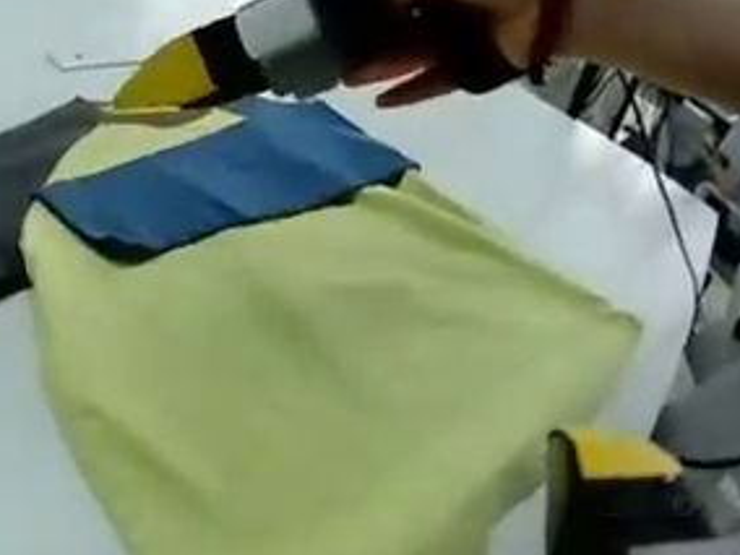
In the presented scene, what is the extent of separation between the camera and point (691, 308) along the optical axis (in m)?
0.475

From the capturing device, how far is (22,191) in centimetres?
29.1

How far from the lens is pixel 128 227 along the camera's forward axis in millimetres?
298

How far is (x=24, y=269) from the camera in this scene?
248 millimetres

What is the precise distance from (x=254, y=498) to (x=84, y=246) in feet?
0.557

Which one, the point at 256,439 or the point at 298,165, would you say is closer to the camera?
the point at 256,439

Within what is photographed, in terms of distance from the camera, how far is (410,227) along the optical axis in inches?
16.19

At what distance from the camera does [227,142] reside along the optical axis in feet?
1.377

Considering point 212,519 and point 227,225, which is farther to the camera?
point 227,225

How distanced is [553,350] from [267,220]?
0.210 metres

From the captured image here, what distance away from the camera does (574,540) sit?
0.088m

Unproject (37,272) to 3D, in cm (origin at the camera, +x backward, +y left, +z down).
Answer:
(-24.7, 16.9, 0.1)

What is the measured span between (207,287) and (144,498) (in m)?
0.130

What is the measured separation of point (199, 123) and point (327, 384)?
27.3cm

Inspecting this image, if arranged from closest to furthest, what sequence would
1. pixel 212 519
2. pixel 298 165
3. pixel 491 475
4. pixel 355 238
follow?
pixel 212 519, pixel 491 475, pixel 355 238, pixel 298 165

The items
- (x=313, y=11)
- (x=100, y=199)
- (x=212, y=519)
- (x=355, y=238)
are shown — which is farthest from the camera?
(x=355, y=238)

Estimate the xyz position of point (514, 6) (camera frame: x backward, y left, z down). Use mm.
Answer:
(-222, -72, -117)

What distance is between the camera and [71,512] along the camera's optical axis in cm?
17.2

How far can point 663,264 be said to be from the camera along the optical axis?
0.528 metres

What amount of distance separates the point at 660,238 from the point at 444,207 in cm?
31.7

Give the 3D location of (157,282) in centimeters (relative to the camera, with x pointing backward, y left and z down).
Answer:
(-27.7, 11.2, 0.4)

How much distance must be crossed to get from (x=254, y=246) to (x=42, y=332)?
0.464 ft

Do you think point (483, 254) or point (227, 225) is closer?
point (227, 225)
